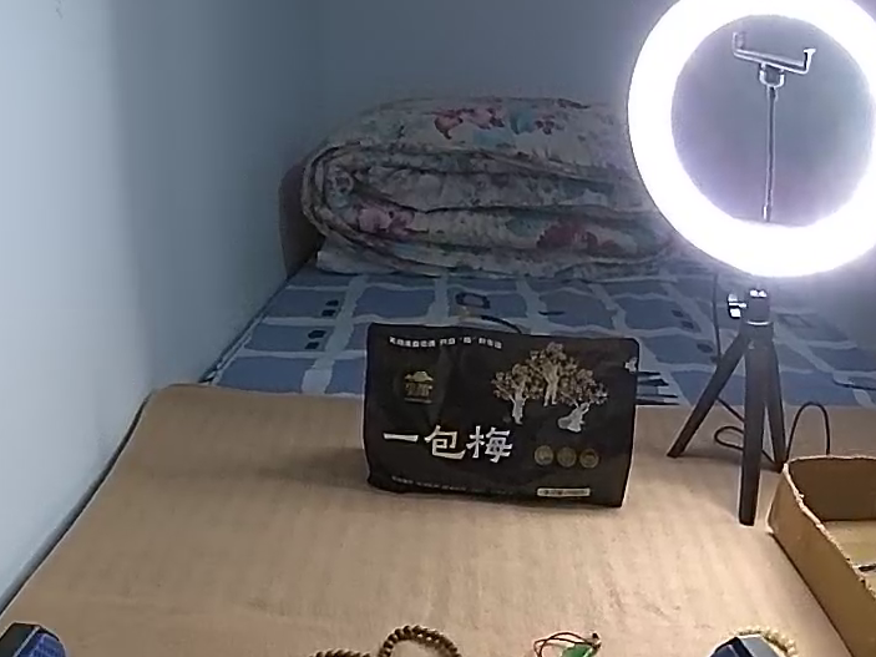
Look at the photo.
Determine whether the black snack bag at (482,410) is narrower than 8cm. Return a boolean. false
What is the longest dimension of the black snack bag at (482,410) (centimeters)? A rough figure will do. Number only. 24
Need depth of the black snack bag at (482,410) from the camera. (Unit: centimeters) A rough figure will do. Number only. 66
